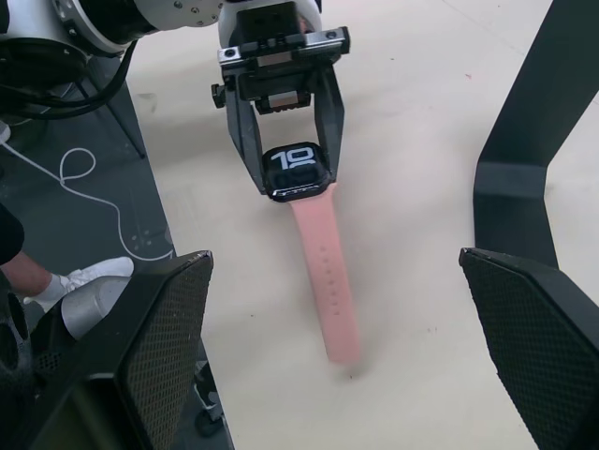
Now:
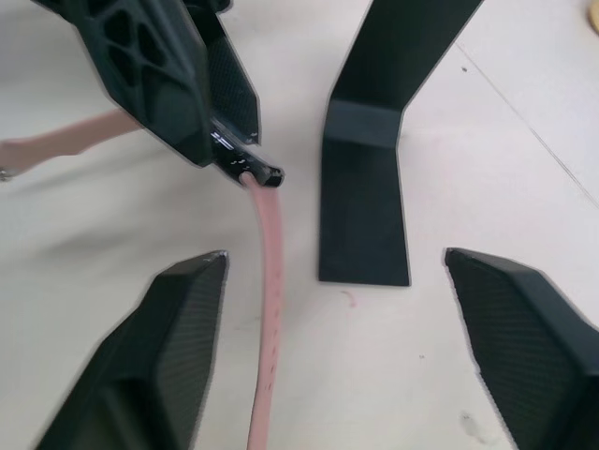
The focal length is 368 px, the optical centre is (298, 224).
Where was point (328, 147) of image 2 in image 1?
[479, 201]
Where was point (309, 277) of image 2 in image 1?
[471, 305]
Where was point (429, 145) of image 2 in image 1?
[578, 194]
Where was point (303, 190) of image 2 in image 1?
[460, 236]
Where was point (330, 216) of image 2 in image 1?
hidden
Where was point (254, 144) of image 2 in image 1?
moved
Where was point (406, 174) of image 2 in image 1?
[556, 220]
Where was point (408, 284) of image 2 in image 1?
hidden
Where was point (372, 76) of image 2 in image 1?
[514, 141]
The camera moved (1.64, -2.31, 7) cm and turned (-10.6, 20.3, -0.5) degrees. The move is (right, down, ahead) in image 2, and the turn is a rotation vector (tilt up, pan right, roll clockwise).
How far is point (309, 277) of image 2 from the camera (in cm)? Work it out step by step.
Match in image 1: (471, 305)
Lens distortion: small
Without the rotation = (471, 305) rotated by (10.6, -20.3, 0.5) degrees = (327, 232)
Shift in y = 232 − 277 = -45 px
Pixels from centre = 232 − 224 = 8 px
Depth = (focal length × move down − pixels from centre × move ahead) ÷ shift = (368 × (-2.31) − 8 × 7) ÷ (-45) = (-850.08 − 56) ÷ (-45) = -906.08 ÷ (-45) = 20.1 cm
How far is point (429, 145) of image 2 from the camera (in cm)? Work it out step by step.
Match in image 1: (578, 194)
Lens distortion: too large to triangulate
Depth ≈ 25.7 cm
